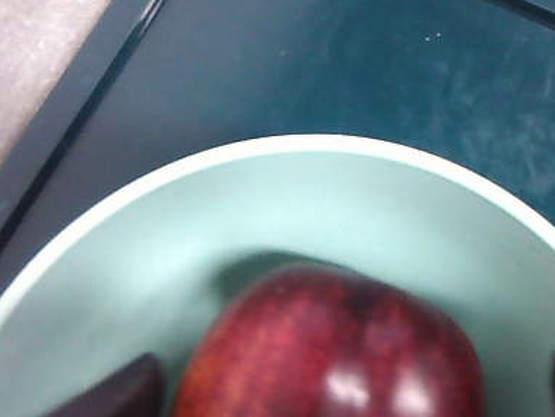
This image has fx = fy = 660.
Between the spot at pixel (266, 142) and the pale green bowl @ (364, 171), how far is it? Tell me briefly.
Somewhere around 2.0 cm.
Between the spot at pixel (173, 362) and the spot at pixel (199, 245), how far is it? Tell me briefly.
Somewhere around 3.1 cm.
Between the spot at pixel (9, 82) and the spot at pixel (354, 87), how far is it? Tell me briefly.
Somewhere around 9.5 cm.
